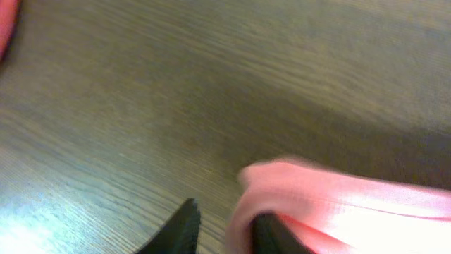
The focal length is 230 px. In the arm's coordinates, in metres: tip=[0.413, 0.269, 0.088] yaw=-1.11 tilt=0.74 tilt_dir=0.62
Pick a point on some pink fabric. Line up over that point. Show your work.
Pink fabric: pixel (349, 214)
Spot straight below the gripper: (240, 203)
Gap right in the picture ~ 0.080 m
Gap up in the picture ~ -0.006 m
Picture right, in the arm's axes = (cos(yaw), sin(yaw)) = (cos(-1.11), sin(-1.11)) = (0.445, -0.896)
Picture up, in the arm's axes = (-sin(yaw), cos(yaw)) = (0.896, 0.445)
Move = gap right * picture right + gap up * picture up = 0.080 * (0.445, -0.896) + (-0.006) * (0.896, 0.445) = (0.030, -0.074) m
New position = tip + move = (0.413, 0.269) + (0.030, -0.074) = (0.443, 0.195) m
Length of the move = sqrt(0.030**2 + (-0.074)**2) = 0.080 m
Lined up to begin with (within 0.02 m)? 0.080 >= 0.02, so no
